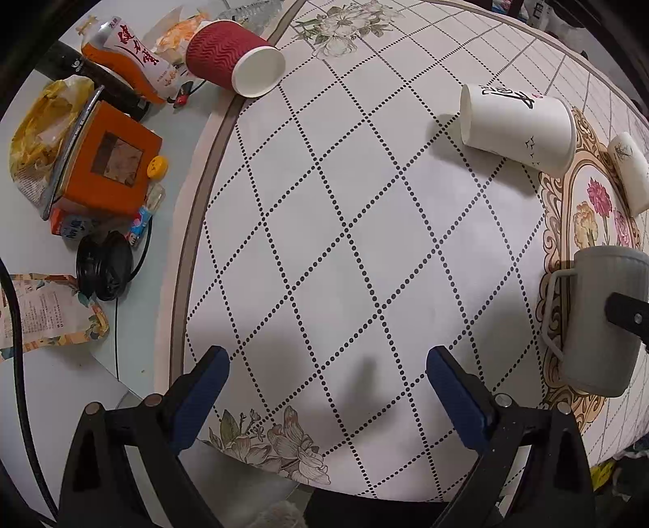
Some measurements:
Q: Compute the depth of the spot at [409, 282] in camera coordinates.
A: 0.167 m
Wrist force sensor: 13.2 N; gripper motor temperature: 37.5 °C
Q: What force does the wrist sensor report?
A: 13.2 N
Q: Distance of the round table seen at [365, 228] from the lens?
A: 0.176 m
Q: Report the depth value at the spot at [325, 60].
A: 0.196 m
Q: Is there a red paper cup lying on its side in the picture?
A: Yes, a red paper cup is lying on its side.
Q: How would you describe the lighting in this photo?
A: Fairly bright, with soft shadows.
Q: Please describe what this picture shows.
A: A two-fingered gripper is held over a table covered with a diamond-patterned, floral cloth on which paper cups and a grey mug rest, with assorted items on a pale surface to the left.
